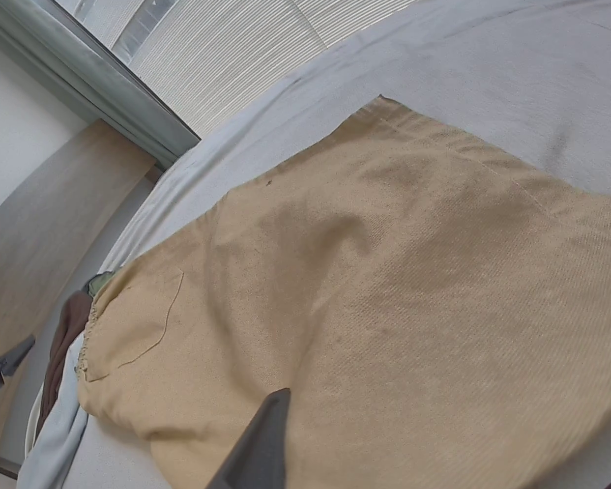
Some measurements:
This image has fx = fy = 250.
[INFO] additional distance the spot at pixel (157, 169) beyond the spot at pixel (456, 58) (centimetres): 102.2
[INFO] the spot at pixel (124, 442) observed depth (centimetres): 15.3
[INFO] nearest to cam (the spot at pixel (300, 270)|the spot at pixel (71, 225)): spot at pixel (300, 270)
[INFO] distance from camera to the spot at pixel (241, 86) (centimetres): 106.5
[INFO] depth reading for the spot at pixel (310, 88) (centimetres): 44.9
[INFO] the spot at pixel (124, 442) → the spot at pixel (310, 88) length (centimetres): 58.4
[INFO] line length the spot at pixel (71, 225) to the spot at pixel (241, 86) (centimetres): 94.8
